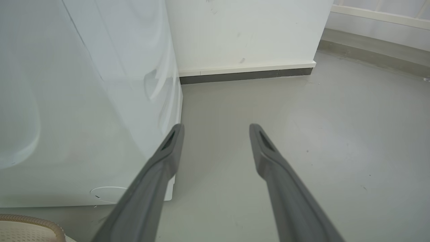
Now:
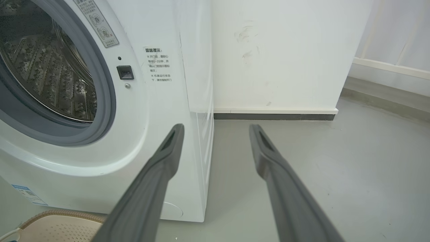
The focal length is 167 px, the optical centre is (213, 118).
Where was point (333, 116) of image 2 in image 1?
[310, 70]
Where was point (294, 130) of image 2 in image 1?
[270, 88]
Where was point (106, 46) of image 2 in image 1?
out of view
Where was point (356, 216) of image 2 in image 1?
[336, 172]
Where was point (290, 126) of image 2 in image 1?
[266, 84]
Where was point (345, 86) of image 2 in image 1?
[323, 38]
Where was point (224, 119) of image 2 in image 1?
[193, 83]
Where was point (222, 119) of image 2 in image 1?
[191, 83]
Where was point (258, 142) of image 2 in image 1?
on the gripper
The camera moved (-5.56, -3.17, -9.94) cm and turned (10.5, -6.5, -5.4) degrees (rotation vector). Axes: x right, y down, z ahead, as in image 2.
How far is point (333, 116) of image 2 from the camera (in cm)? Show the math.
Same point in image 1: (310, 70)
Lens distortion: small
Corrected for the turn = (310, 70) rotated by (-10.5, 6.5, 5.4) degrees = (337, 110)
Shift in y = 110 - 116 = -6 px, too small to triangulate
Estimated depth ≈ 93.1 cm
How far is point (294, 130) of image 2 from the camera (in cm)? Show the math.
Same point in image 1: (270, 88)
Lens distortion: small
Corrected for the turn = (270, 88) rotated by (-10.5, 6.5, 5.4) degrees = (292, 125)
Shift in y = 125 - 130 = -5 px, too small to triangulate
Estimated depth ≈ 88.8 cm
